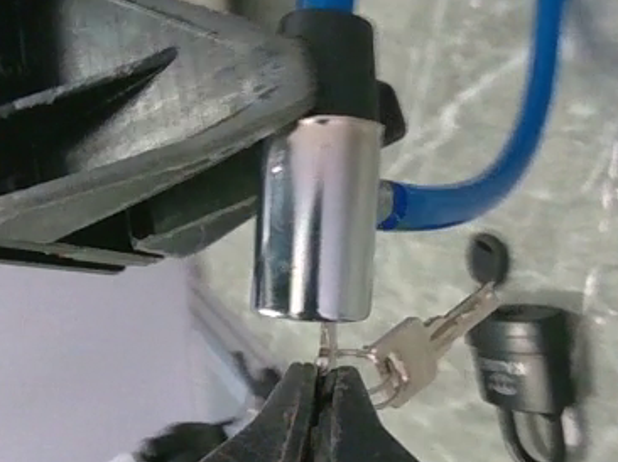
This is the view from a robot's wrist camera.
**Test: the chrome cylinder near (314, 236) width greater than 10 mm?**
yep

**How far off is the chrome cylinder near (314, 236) from whoever took this picture in millimeters? Roughly is fine.**
138

**Depth to the black padlock near (519, 339), please. Measure in millimeters. Roughly is fine.**
345

**Determine the length of the chrome cylinder near (314, 236). Measure in millimeters. Roughly is fine.**
38

